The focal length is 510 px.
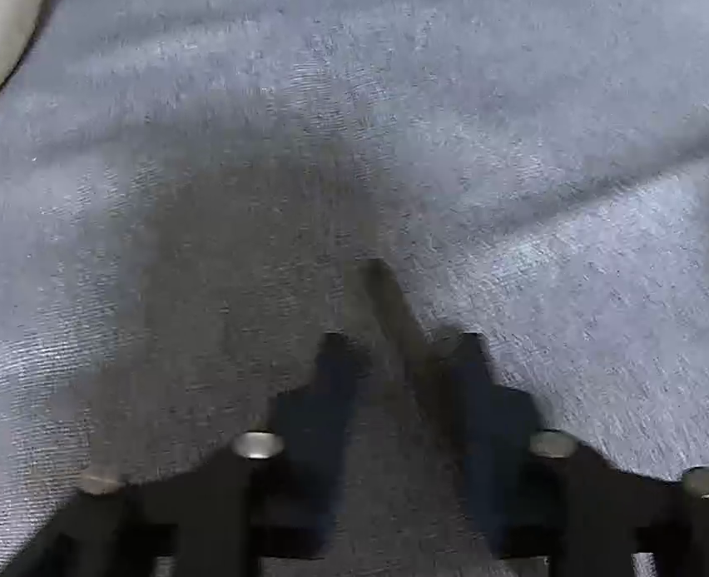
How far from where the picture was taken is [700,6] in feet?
0.57

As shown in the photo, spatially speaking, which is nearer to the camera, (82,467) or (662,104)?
(82,467)

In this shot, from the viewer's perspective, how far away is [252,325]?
0.14 m

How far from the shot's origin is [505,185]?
0.477ft

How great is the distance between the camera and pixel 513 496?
72 mm

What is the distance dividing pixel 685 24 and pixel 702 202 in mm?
98

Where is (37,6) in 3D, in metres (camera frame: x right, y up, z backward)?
(-0.154, 0.125, -0.180)

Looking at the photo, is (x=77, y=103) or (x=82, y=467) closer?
(x=82, y=467)

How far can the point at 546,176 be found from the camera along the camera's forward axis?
146mm

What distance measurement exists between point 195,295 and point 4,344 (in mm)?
70

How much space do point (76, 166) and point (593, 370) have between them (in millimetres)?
175

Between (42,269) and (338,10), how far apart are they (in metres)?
0.14

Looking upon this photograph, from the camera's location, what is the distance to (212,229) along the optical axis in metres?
0.14

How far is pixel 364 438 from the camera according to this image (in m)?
0.12

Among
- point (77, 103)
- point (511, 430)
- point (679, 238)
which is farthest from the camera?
point (77, 103)

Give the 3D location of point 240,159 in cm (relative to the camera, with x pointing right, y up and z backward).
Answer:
(-3.6, 3.9, -15.2)

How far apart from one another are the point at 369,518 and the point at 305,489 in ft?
0.14

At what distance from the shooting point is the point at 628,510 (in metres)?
0.06

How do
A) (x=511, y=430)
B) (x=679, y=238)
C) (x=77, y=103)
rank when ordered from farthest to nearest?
(x=77, y=103) → (x=679, y=238) → (x=511, y=430)

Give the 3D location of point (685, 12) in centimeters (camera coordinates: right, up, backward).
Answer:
(15.1, 12.3, -17.2)

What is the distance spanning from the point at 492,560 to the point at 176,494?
78mm

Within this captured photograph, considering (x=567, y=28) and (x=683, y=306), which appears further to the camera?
(x=567, y=28)

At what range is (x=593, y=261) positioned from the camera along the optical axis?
0.14m
